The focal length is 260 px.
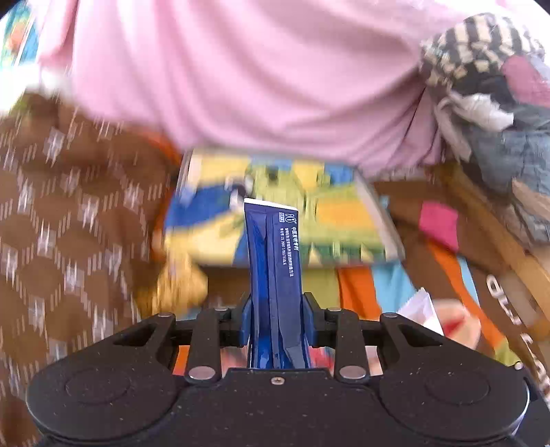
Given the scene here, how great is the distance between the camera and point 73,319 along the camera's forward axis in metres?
0.21

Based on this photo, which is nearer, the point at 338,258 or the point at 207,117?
the point at 338,258

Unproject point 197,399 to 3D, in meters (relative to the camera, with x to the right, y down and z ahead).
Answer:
(-0.019, 0.039, 0.051)

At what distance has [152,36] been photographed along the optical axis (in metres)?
0.30

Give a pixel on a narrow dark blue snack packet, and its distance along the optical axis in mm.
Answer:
(272, 251), 156 mm

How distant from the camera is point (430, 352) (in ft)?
0.21

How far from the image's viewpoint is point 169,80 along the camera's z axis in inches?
14.73

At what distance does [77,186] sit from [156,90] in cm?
21.8

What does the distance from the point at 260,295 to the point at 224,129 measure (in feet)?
1.34

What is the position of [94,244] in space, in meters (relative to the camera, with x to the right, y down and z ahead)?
(-0.227, 0.009, 0.258)

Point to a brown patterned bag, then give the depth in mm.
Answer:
[62, 213], 243 mm

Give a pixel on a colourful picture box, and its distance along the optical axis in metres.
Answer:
[343,213], 0.458 metres

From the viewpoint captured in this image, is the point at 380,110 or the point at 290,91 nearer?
the point at 290,91

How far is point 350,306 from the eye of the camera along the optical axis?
1.162 feet

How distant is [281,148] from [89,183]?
14.19 inches

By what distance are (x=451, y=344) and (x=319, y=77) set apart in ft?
1.67

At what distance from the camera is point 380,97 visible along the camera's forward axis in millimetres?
466

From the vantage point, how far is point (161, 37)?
31.5 centimetres

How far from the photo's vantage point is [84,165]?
262 millimetres

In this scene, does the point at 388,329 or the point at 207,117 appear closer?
the point at 388,329
